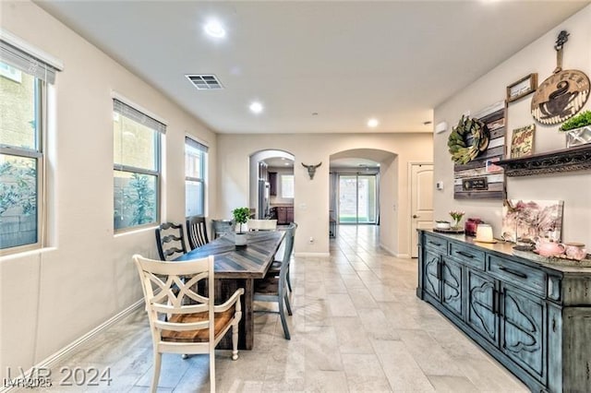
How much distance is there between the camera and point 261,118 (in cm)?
471

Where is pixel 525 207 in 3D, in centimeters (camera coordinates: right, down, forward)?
(210, 10, 242)

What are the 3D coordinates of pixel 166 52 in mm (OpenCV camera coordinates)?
(-1229, -1379, 2531)

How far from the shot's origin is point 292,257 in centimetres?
566

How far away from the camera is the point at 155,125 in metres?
3.46

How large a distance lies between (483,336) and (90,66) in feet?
13.9

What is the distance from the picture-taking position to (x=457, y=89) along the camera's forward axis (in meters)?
3.42

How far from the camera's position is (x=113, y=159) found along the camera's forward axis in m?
2.71

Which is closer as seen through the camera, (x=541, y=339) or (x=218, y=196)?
(x=541, y=339)

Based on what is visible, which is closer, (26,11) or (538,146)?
(26,11)

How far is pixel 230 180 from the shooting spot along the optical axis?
19.7ft

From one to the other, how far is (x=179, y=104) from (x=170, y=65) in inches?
50.8

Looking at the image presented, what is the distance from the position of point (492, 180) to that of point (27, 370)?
171 inches

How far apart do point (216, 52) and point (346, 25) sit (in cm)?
123

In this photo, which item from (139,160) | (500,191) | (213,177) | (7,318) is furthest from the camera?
(213,177)

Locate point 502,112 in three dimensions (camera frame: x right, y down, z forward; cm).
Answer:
(213, -87, 273)

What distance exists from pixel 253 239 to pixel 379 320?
172 centimetres

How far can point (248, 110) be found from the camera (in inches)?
167

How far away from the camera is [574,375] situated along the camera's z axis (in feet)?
5.30

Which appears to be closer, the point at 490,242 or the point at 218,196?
the point at 490,242

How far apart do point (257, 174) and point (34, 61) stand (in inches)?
205

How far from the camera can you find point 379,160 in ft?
22.0

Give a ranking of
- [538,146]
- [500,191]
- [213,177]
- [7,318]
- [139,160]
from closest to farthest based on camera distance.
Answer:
[7,318]
[538,146]
[500,191]
[139,160]
[213,177]
